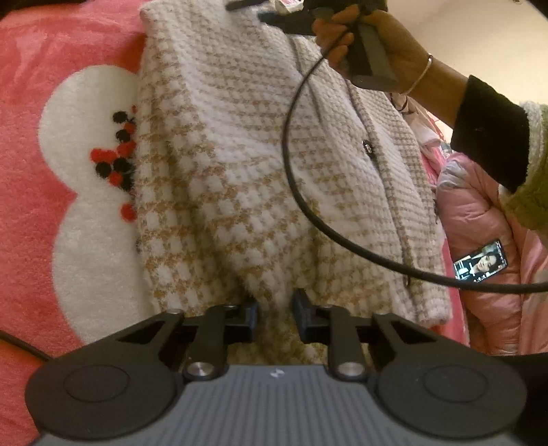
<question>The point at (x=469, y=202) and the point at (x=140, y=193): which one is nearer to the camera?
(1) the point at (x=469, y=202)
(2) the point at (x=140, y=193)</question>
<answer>(2) the point at (x=140, y=193)</answer>
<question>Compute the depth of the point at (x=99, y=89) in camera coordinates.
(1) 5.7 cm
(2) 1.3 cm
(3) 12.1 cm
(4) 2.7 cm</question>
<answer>(3) 12.1 cm</answer>
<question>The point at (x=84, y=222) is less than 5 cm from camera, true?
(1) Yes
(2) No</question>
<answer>(2) No</answer>
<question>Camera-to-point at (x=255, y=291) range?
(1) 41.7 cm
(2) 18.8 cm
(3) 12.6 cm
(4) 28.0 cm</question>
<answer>(3) 12.6 cm</answer>
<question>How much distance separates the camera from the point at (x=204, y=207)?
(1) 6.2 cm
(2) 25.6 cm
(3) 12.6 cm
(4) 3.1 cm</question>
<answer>(3) 12.6 cm</answer>
